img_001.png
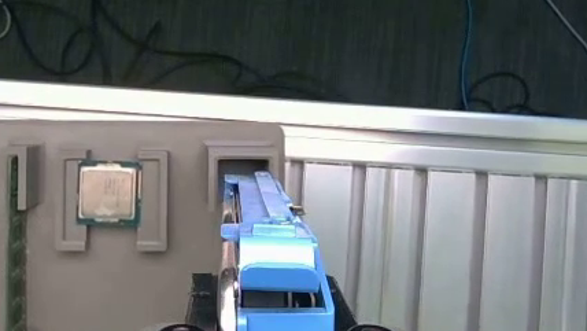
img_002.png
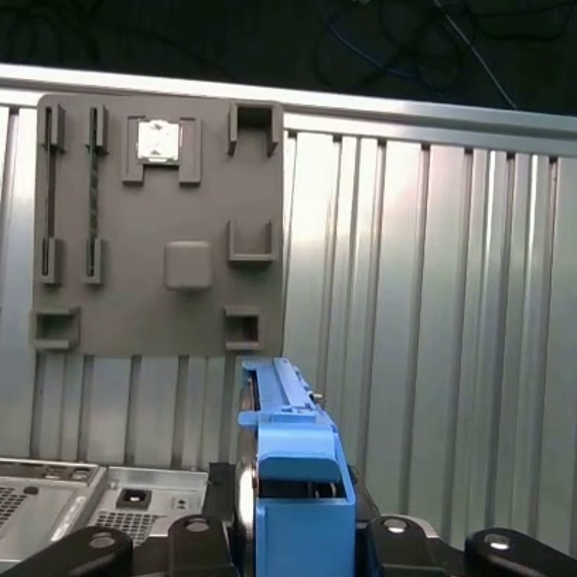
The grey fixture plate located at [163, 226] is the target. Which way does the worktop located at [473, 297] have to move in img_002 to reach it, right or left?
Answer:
left
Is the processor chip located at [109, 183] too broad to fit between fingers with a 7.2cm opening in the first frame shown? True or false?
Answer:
false
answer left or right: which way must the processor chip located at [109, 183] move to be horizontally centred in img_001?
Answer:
right
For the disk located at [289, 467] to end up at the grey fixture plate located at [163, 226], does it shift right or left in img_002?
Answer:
left
